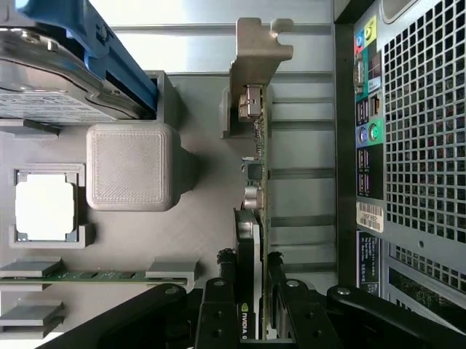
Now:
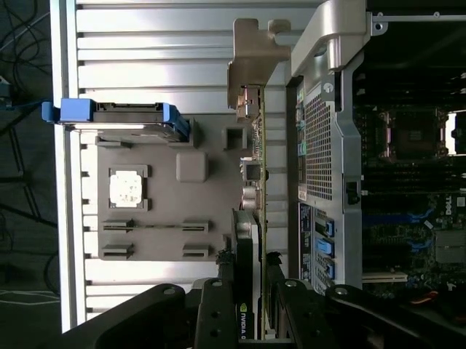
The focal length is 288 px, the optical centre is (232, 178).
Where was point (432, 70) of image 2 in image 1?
out of view
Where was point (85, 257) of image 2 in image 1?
out of view
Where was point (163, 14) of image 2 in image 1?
out of view
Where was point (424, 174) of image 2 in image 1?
out of view
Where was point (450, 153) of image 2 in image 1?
out of view
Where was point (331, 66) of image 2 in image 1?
out of view
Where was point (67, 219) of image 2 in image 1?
out of view
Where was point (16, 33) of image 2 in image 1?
out of view
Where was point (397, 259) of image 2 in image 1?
out of view
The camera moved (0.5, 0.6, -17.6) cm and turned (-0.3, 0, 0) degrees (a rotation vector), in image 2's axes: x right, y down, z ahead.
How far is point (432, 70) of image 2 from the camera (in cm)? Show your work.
In image 1: out of view, so can't triangulate
Estimated depth ≈ 39.3 cm
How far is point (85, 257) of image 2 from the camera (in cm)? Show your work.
In image 1: out of view, so can't triangulate
Estimated depth ≈ 41.5 cm
